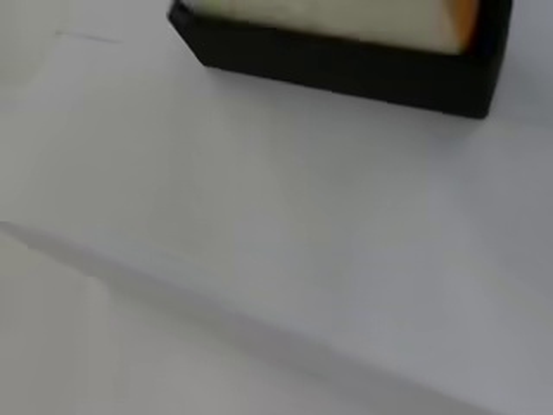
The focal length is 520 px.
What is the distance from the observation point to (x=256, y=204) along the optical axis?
0.19 m

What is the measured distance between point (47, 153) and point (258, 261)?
0.11m

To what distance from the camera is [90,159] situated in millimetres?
216

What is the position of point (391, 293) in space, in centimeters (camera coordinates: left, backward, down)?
(-3.7, -17.3, 2.8)

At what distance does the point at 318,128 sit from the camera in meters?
0.20

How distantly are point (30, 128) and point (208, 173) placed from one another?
9.0 centimetres

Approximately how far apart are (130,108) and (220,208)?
0.07 meters

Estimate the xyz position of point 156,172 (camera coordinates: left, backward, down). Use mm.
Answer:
(48, -206, -14)

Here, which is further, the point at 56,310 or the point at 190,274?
the point at 56,310

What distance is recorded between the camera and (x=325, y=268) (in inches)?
7.09

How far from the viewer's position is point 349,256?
18.0 cm

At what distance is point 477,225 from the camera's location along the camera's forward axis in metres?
0.17

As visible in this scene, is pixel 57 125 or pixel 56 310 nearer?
pixel 57 125

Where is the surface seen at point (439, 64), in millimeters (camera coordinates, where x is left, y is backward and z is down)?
(-51, -166, -45)

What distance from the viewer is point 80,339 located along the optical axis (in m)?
0.30

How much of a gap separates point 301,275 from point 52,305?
197 mm

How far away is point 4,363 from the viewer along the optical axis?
304 millimetres

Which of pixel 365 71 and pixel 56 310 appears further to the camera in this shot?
pixel 56 310

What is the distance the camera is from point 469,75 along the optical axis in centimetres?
16.6

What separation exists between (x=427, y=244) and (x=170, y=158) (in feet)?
0.34

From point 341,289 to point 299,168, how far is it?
1.84 inches
